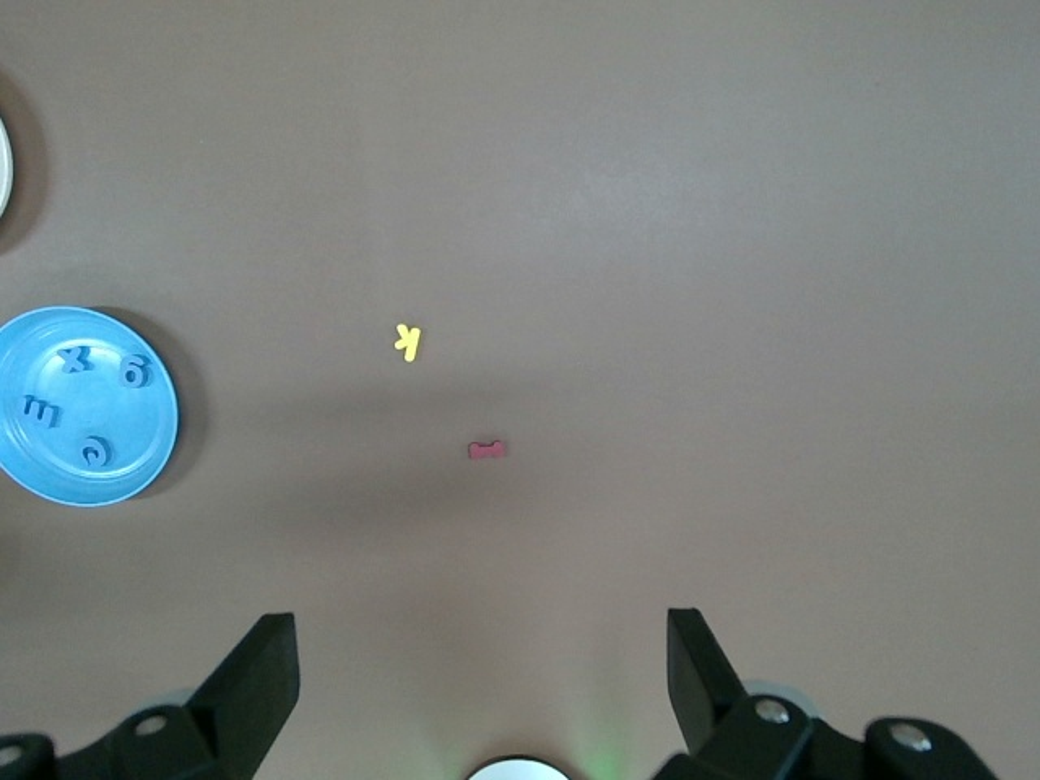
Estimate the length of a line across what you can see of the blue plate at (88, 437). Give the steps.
Real size ~ 19.4 cm
Opposite edges: (89, 311), (89, 506)
Apparent size = 506 - 311 = 195 px
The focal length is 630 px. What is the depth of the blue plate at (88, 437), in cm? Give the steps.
Distance = focal length * real size / apparent size = 630 * 19.4 / 195 = 62.7 cm
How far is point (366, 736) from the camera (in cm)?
69.7
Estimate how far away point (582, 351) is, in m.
0.615
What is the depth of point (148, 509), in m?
0.650
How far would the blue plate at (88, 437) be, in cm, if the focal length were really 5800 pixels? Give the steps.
Distance = focal length * real size / apparent size = 5800 * 19.4 / 195 = 577.0 cm
